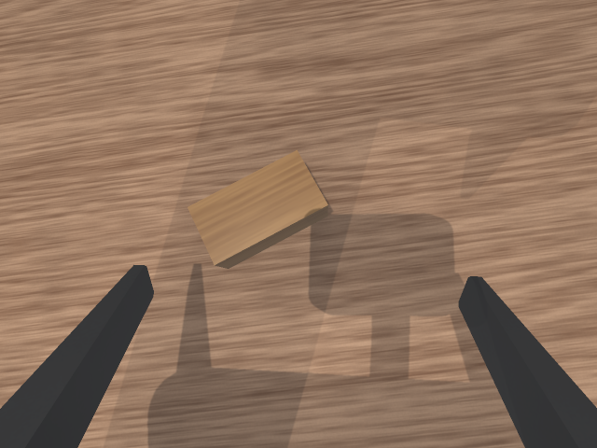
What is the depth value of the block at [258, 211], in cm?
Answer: Around 13.9 centimeters.
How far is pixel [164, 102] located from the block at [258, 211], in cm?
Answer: Around 8.7 centimeters.
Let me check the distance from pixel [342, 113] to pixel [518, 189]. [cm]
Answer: Around 8.8 centimeters.
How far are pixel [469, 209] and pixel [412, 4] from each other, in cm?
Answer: Around 11.2 centimeters.
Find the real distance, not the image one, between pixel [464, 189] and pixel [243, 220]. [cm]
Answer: Around 10.0 centimeters.
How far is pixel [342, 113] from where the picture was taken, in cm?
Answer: Around 16.7 centimeters.
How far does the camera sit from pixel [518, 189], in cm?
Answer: Around 15.4 centimeters.
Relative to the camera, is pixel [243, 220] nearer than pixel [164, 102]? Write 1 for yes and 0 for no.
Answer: 1
